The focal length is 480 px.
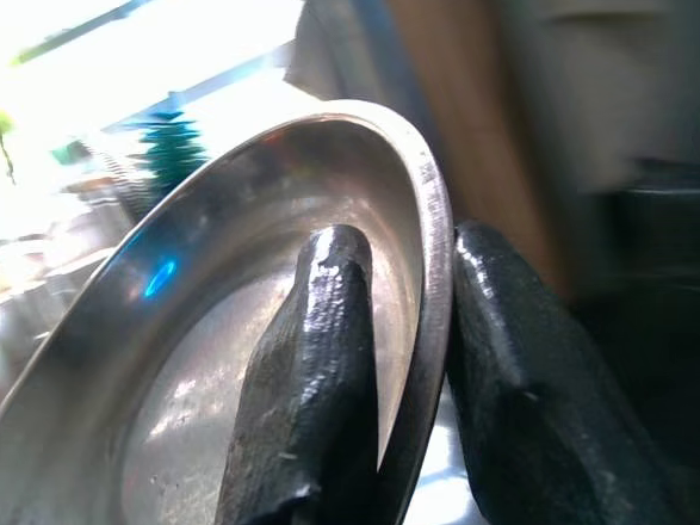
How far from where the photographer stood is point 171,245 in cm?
22.0

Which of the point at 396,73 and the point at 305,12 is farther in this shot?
the point at 305,12

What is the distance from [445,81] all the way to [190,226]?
150 mm

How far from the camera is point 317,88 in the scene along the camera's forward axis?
0.361 metres

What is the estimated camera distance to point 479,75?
0.806ft

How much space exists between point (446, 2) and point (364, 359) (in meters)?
0.230

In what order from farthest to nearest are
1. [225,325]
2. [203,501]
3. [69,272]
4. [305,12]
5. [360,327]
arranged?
[69,272]
[305,12]
[225,325]
[203,501]
[360,327]

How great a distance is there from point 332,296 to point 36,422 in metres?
0.189

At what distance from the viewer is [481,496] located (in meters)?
0.067

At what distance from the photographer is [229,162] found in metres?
0.200

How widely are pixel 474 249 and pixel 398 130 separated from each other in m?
0.052

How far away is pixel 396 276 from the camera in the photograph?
0.129 meters

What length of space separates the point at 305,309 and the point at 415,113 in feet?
0.714

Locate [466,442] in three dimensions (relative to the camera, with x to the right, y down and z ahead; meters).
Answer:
(0.017, 0.026, 0.069)

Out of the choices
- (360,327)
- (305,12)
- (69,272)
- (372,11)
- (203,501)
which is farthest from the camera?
(69,272)

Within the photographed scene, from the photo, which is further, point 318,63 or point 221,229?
point 318,63

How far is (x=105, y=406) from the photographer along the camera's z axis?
7.99 inches

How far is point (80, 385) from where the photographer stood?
207 millimetres

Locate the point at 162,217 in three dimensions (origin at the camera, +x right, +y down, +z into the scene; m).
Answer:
(-0.086, -0.021, 0.218)

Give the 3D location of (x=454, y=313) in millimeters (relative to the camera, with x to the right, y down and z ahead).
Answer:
(16, 8, 75)

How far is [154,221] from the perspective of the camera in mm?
219

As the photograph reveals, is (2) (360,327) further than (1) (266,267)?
No
